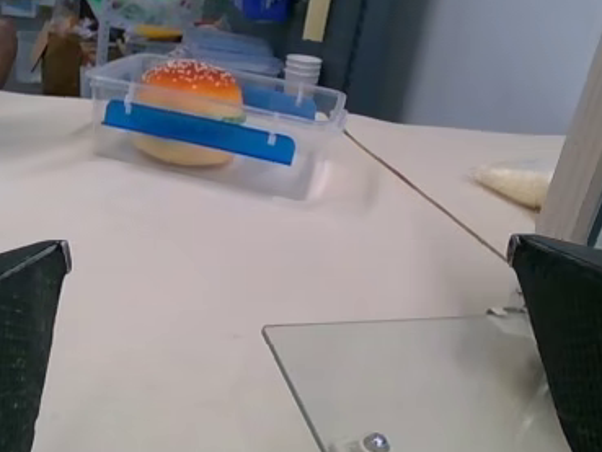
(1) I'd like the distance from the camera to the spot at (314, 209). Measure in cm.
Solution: 49.0 centimetres
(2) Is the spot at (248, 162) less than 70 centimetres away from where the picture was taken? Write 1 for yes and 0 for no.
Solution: 1
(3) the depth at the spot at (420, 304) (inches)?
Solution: 14.8 inches
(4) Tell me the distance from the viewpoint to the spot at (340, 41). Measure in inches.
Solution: 42.3 inches
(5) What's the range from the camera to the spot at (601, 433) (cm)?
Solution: 7.9 centimetres
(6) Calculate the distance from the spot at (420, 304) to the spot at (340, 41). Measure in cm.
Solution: 78.3 centimetres
